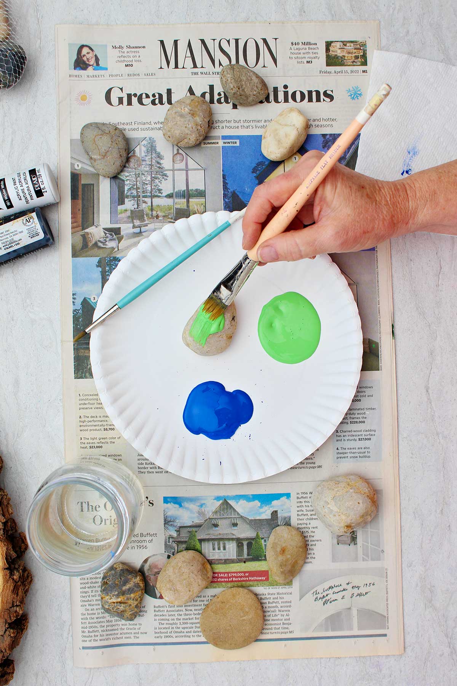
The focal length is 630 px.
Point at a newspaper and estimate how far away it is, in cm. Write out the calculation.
Pixel: (171, 194)
Edges: (181, 26), (267, 655)
Span in pixels = √((267 − 181)² + (655 − 26)²) = 635 px
Physical span ≈ 56.3 cm
Distance = focal length × physical span ÷ span in pixels = 630 × 56.3 ÷ 635 = 55.9 cm
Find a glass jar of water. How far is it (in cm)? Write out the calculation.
Pixel: (85, 516)
Edges: (42, 562), (126, 468)
Span in pixels = √((126 − 42)² + (562 − 468)²) = 126 px
Physical span ≈ 10.6 cm
Distance = focal length × physical span ÷ span in pixels = 630 × 10.6 ÷ 126 = 53.0 cm
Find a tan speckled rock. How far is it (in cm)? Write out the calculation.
Pixel: (344, 503)
Edges: (313, 505), (377, 500)
Span in pixels = √((377 − 313)² + (505 − 500)²) = 64 px
Physical span ≈ 5.5 cm
Distance = focal length × physical span ÷ span in pixels = 630 × 5.5 ÷ 64 = 54.1 cm
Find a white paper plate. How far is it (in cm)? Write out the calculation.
Pixel: (173, 368)
Edges: (95, 313), (349, 403)
Span in pixels = √((349 − 95)² + (403 − 313)²) = 269 px
Physical span ≈ 23.1 cm
Distance = focal length × physical span ÷ span in pixels = 630 × 23.1 ÷ 269 = 54.1 cm
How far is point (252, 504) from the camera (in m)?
0.557
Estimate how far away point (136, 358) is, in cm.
53.4
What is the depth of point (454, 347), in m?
0.565
